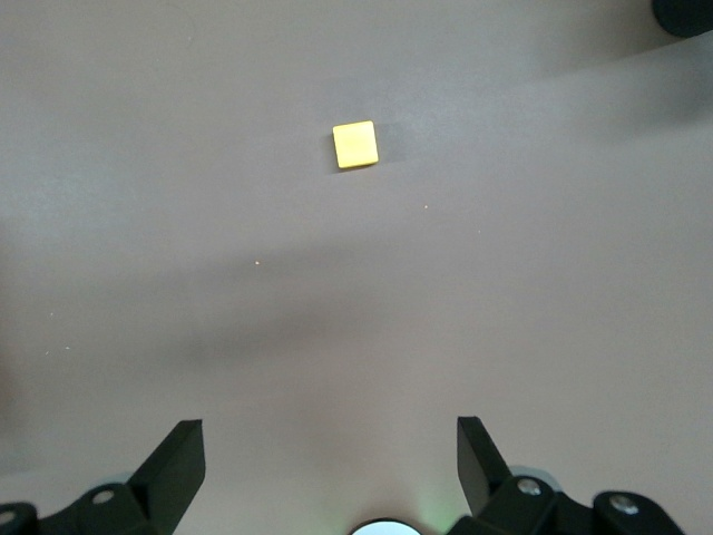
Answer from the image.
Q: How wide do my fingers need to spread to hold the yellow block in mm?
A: 50 millimetres.
